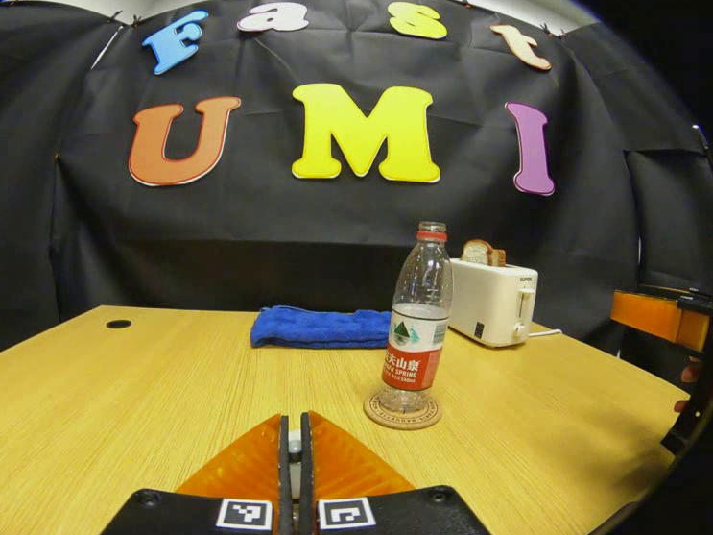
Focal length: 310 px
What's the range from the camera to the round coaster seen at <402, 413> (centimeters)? 29.5 centimeters
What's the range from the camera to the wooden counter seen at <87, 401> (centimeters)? 20.7 centimeters
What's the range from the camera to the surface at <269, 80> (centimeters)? 66.0 centimeters
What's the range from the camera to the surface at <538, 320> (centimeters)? 75.0 centimeters
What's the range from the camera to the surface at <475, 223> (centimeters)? 70.7 centimeters
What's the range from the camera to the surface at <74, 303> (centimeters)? 57.5 centimeters
